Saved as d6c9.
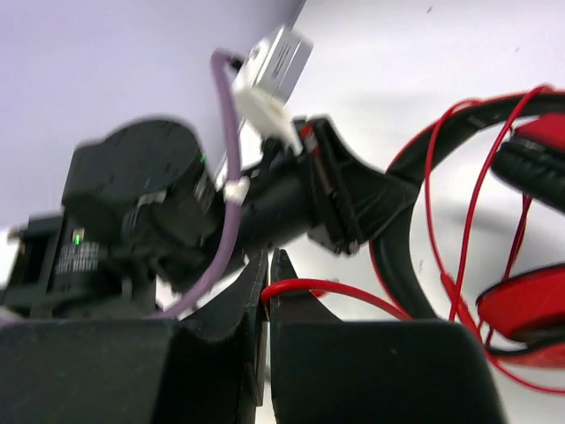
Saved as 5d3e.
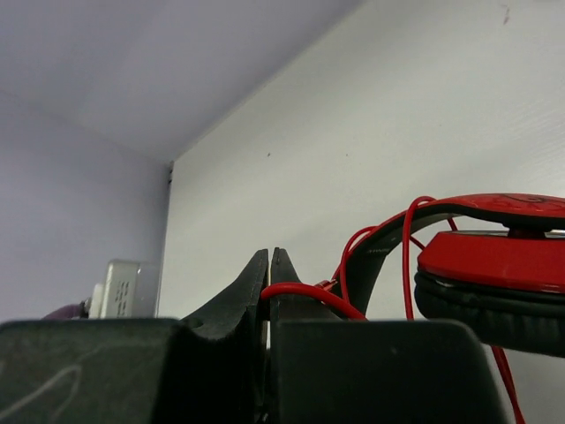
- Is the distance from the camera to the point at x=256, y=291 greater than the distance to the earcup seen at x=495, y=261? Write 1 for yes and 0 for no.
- 0
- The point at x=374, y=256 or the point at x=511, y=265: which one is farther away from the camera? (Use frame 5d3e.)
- The point at x=374, y=256
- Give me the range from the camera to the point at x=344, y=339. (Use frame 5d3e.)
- 32mm
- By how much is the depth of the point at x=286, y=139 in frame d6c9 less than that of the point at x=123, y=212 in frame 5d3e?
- 521mm
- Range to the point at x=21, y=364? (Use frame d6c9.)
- 31mm
